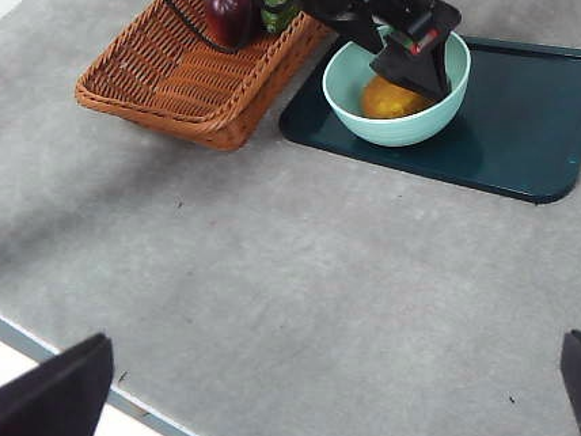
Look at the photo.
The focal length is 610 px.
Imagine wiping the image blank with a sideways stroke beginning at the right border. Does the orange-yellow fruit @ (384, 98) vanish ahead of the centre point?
yes

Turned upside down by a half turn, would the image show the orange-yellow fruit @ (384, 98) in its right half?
no

